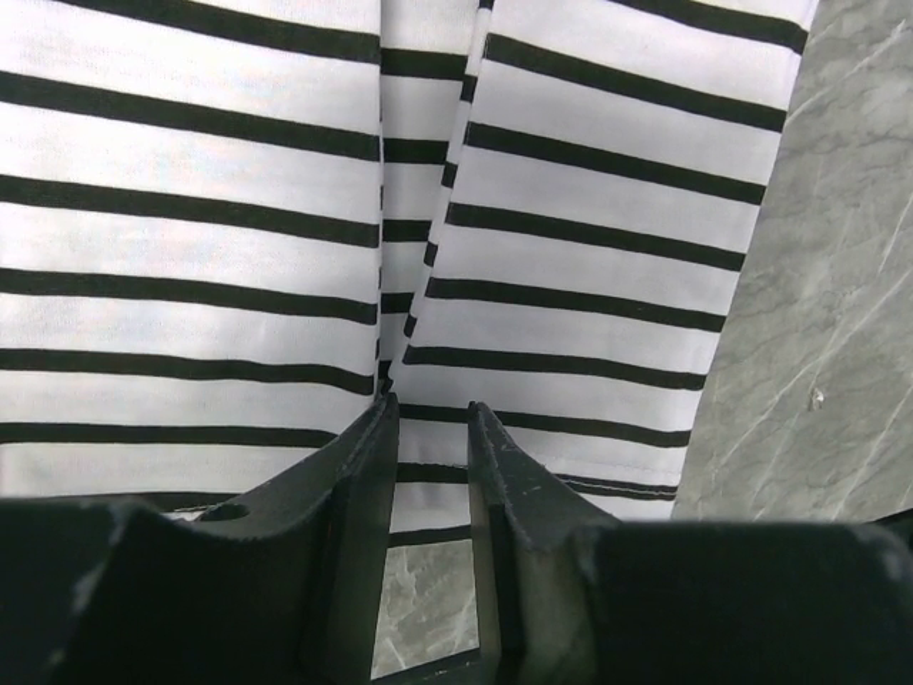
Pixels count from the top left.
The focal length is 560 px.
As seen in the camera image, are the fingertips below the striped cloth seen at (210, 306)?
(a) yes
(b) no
(a)
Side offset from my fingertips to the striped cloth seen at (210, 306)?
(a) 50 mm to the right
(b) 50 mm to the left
(b)
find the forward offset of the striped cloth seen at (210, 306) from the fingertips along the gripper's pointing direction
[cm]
0.7 cm
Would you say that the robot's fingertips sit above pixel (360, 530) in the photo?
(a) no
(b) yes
(b)
